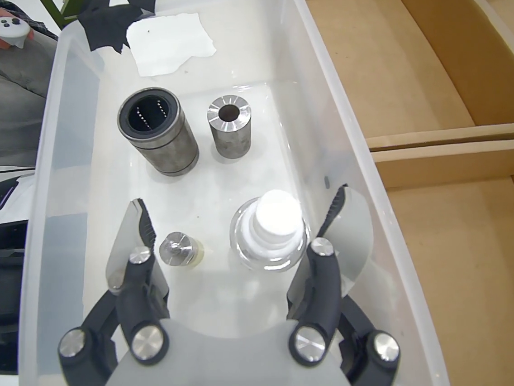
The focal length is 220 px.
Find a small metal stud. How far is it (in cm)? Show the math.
Position in the image: (180, 248)
Edge pixels: (180, 232), (180, 266)
Span in the image = 266 − 232 = 34 px
Actual span ≈ 2.6 cm
Depth = focal length × actual span ÷ span in the image = 220 × 2.6 ÷ 34 = 16.8 cm
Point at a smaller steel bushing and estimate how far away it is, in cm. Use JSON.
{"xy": [229, 127], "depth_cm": 18.4}
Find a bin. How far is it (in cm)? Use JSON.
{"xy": [317, 59], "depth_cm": 14.4}
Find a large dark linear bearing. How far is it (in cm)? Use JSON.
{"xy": [157, 131], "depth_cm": 16.4}
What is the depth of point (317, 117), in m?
0.161
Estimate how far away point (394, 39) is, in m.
0.264
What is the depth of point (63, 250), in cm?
13.5
